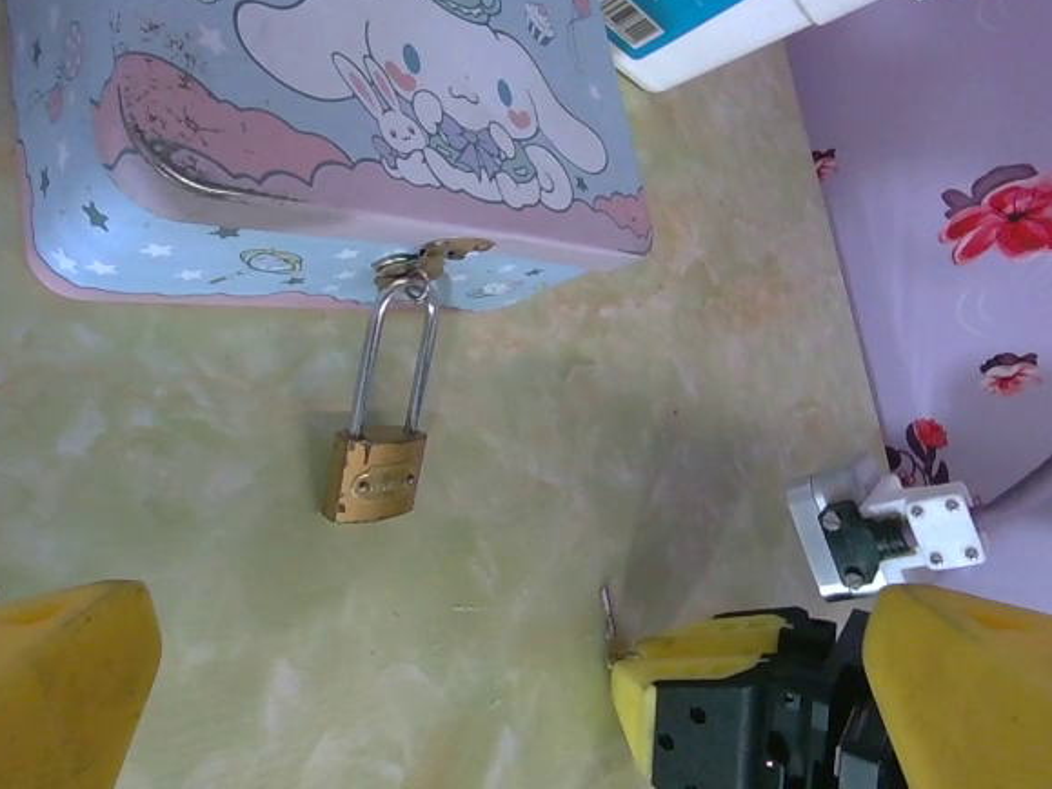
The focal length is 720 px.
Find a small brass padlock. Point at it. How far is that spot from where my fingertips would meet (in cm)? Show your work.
Where the fingertips would meet: pixel (509, 575), depth: about 9.5 cm
Small brass padlock: pixel (375, 479), depth: about 20.9 cm
Ahead = object depth - fingertip depth = 20.9 - 9.5 = 11.4 cm
Right of the fingertips: about -3.8 cm
Down from the fingertips: about 0.7 cm
Total distance = sqrt(ahead^2 + right^2 + down^2) = sqrt(11.4^2 + (-3.8)^2 + 0.7^2) = 12.0 cm
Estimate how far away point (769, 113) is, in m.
0.62
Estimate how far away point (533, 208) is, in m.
0.20
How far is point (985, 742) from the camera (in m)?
0.07
